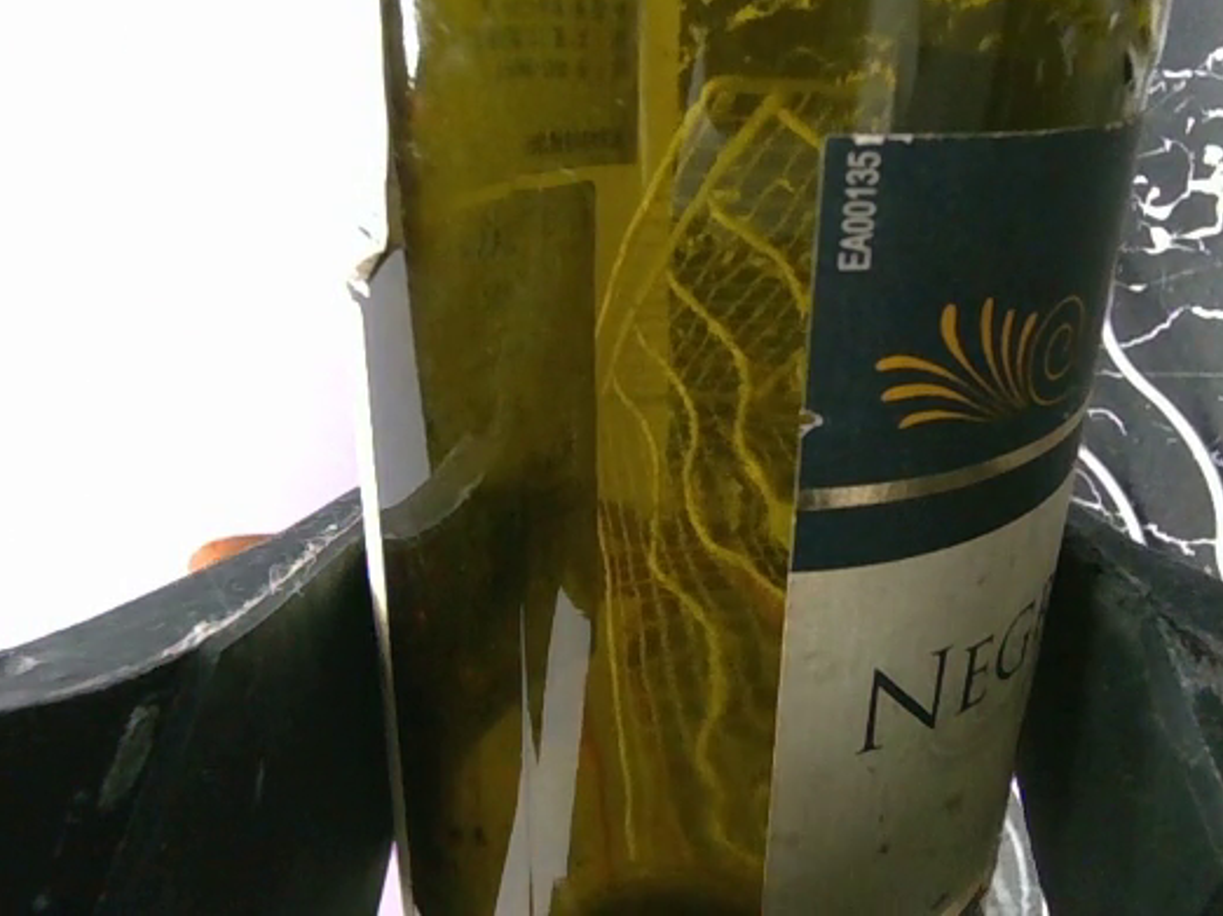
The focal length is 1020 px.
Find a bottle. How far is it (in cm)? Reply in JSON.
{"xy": [776, 12], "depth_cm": 6.3}
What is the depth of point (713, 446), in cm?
7.2
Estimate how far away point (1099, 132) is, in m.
0.075
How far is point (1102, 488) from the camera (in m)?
0.385
